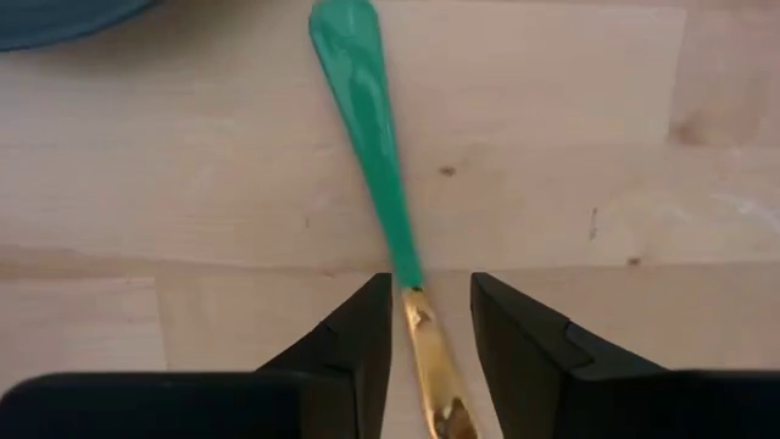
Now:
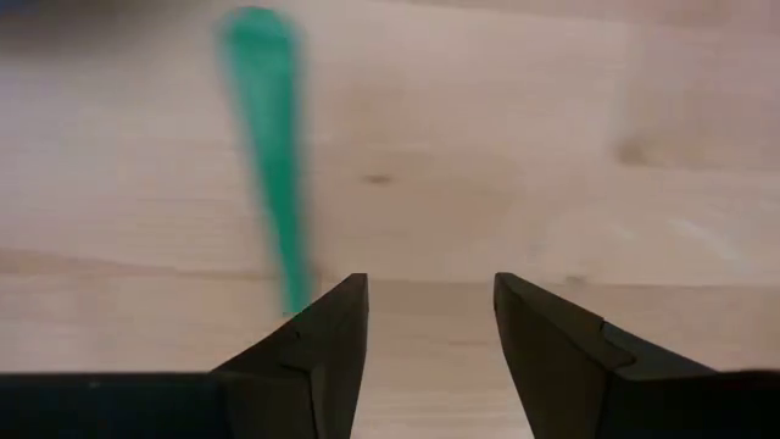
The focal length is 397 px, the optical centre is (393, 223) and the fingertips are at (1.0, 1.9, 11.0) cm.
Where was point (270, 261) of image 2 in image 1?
[352, 255]
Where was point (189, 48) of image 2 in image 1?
[276, 48]
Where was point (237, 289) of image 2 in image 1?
[315, 285]
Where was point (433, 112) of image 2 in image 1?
[500, 104]
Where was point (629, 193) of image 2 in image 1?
[684, 174]
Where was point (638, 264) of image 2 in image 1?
[692, 243]
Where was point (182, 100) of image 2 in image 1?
[268, 100]
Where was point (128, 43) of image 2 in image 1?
[219, 49]
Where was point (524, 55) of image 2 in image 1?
[585, 47]
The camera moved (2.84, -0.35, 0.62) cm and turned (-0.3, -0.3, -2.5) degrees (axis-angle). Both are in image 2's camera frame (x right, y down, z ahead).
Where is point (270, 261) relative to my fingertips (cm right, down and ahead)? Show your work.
Match in image 1: (352, 255)
Lens distortion: small
With the camera's turn undone = (352, 255) rotated by (0.3, 0.3, 2.5) degrees = (353, 251)
Shift in x = 353 - 270 = 83 px
Pixels from centre = 353 - 393 = -40 px
Depth = (focal length * move right - pixels from centre * move ahead) / shift = (397 * 2.84 - (-40) * 0.62) / 83 = (1127.48 - (-24.8)) / 83 = 1152.28 / 83 = 13.9 cm
Right of the camera = (x - centre x) * depth / focal length = (270 - 393) * 13.9 / 397 = -4.3 cm
Down from the camera = (y - centre y) * depth / focal length = (261 - 223) * 13.9 / 397 = 1.3 cm
From the fingertips = (right, down, depth) - fingertips = (-4.3, 1.3, 13.9) - (1.0, 1.9, 11.0) = (-5.3, -0.6, 2.9) cm
If I closed now, would that point be between the fingertips? no
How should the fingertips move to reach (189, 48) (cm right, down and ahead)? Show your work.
Match in image 1: (276, 48)
Lens distortion: small
With the camera's turn undone = (276, 48) rotated by (0.3, 0.3, 2.5) degrees = (286, 41)
Shift in x = 286 - 189 = 97 px
Pixels from centre = 286 - 393 = -107 px
Depth = (focal length * move right - pixels from centre * move ahead) / shift = (397 * 2.84 - (-107) * 0.62) / 97 = (1127.48 - (-66.34)) / 97 = 1193.82 / 97 = 12.3 cm
Right of the camera = (x - centre x) * depth / focal length = (189 - 393) * 12.3 / 397 = -6.3 cm
Down from the camera = (y - centre y) * depth / focal length = (48 - 223) * 12.3 / 397 = -5.4 cm
From the fingertips = (right, down, depth) - fingertips = (-6.3, -5.4, 12.3) - (1.0, 1.9, 11.0) = (-7.3, -7.3, 1.3) cm
If I closed now, would that point be between the fingertips? no
